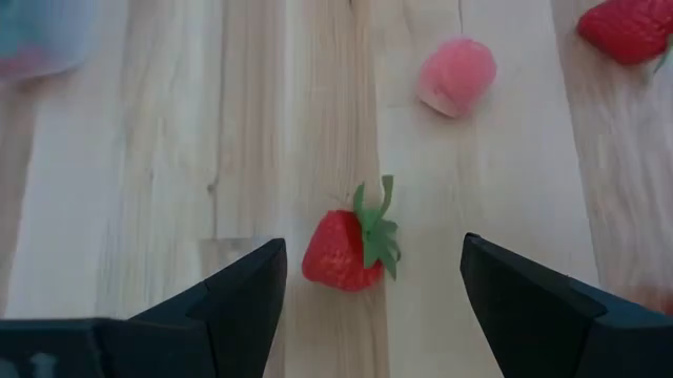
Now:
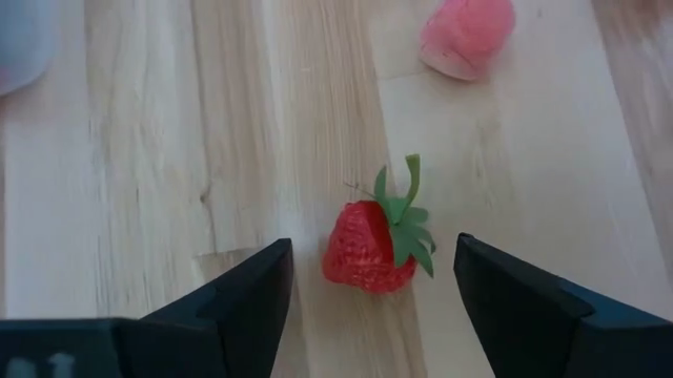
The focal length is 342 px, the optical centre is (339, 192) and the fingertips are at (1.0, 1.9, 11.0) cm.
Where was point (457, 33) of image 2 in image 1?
[446, 76]
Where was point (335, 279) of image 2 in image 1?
[312, 277]
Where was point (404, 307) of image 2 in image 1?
[376, 306]
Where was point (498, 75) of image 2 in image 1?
[479, 116]
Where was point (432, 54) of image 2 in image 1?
[425, 91]
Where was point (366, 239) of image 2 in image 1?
[341, 242]
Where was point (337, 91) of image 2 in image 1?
[340, 112]
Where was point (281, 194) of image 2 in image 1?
[281, 193]
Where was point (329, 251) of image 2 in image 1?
[309, 251]
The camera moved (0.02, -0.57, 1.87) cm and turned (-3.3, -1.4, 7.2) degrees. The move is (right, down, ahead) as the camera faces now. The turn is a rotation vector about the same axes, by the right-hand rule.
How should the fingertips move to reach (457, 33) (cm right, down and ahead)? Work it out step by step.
Match in image 1: (446, 76)
Lens distortion: small
With the camera's turn undone = (446, 76) rotated by (3.3, 1.4, -7.2) degrees = (441, 39)
Parallax in x = 441 - 457 = -16 px
Pixels from centre = 441 - 339 = 102 px
Depth = (focal length · move right - pixels from centre · move ahead) / parallax = (342 · 0.02 - 102 · 1.87) / (-16) = (6.84 - 190.74) / (-16) = -183.9 / (-16) = 11.5 cm
Right of the camera = (x - centre x) · depth / focal length = (457 - 339) · 11.5 / 342 = 4.0 cm
Down from the camera = (y - centre y) · depth / focal length = (33 - 192) · 11.5 / 342 = -5.3 cm
Offset = (right, down, depth) - fingertips = (4.0, -5.3, 11.5) - (1.0, 1.9, 11.0) = (3.0, -7.2, 0.5) cm
Would closing now pinch that exact spot? no
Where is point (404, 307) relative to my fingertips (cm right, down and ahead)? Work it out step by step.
Match in image 1: (376, 306)
Lens distortion: small
With the camera's turn undone = (376, 306) rotated by (3.3, 1.4, -7.2) degrees = (396, 279)
Parallax in y = 279 - 307 = -28 px
Pixels from centre = 279 - 192 = 87 px
Depth = (focal length · move down - pixels from centre · move ahead) / parallax = (342 · (-0.57) - 87 · 1.87) / (-28) = (-194.94 - 162.69) / (-28) = -357.63 / (-28) = 12.8 cm
Right of the camera = (x - centre x) · depth / focal length = (404 - 339) · 12.8 / 342 = 2.4 cm
Down from the camera = (y - centre y) · depth / focal length = (307 - 192) · 12.8 / 342 = 4.3 cm
Offset = (right, down, depth) - fingertips = (2.4, 4.3, 12.8) - (1.0, 1.9, 11.0) = (1.4, 2.4, 1.8) cm
Would closing now pinch that exact spot? no
